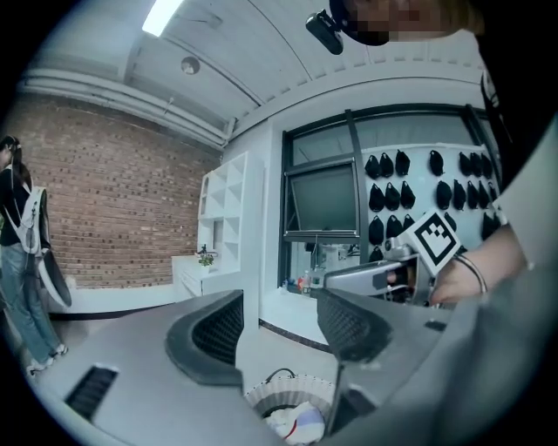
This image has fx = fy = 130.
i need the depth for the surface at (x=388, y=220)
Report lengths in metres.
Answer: 1.041 metres
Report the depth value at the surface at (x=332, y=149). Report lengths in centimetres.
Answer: 146.6 centimetres
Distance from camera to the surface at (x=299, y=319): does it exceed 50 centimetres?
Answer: Yep
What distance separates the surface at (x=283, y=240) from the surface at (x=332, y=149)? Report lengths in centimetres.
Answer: 131.4 centimetres
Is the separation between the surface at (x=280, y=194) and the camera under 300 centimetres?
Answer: Yep
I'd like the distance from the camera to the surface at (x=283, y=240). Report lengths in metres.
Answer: 1.592 metres
